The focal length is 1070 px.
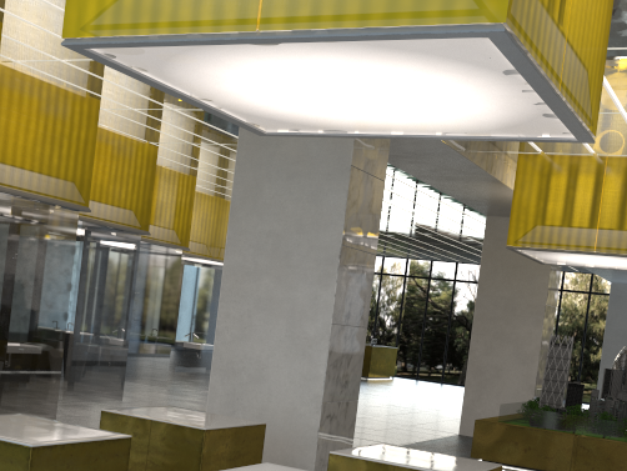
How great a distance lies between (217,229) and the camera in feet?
113

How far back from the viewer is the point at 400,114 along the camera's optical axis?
9.17 metres

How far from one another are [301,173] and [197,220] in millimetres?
19389

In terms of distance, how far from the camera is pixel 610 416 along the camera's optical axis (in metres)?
21.1

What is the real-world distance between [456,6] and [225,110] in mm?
3509

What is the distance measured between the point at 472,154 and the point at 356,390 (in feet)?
19.5

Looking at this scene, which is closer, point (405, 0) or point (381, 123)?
point (405, 0)

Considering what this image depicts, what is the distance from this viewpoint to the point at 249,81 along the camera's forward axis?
839 cm

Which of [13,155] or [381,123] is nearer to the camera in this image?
[381,123]

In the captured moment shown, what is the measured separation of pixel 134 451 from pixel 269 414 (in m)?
3.10

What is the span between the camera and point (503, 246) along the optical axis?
27008 mm

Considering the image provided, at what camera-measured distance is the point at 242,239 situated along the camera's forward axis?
14.3 meters

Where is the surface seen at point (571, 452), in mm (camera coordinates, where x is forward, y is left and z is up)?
(20475, -4634, -4025)

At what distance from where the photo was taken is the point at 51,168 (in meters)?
18.1

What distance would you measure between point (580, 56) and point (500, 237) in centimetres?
1870

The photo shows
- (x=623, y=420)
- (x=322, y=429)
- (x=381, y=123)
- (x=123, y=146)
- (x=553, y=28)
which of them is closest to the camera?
(x=553, y=28)

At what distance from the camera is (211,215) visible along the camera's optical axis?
33965 mm

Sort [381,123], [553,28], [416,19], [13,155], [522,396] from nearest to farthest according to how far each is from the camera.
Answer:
[416,19], [553,28], [381,123], [13,155], [522,396]

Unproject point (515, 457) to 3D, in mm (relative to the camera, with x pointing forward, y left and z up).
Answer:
(20802, -3715, -4214)

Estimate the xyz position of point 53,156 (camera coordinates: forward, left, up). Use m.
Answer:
(18.14, 4.47, 1.38)

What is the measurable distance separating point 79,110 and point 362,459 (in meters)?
10.7

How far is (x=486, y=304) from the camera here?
27.0 metres

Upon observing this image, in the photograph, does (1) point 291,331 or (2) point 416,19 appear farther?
(1) point 291,331
